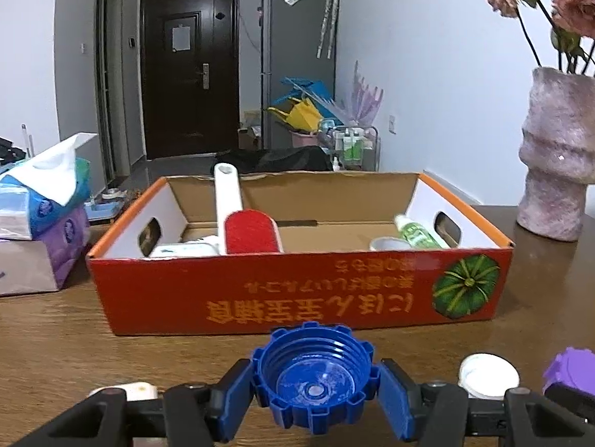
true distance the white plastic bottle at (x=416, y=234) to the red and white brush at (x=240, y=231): 18cm
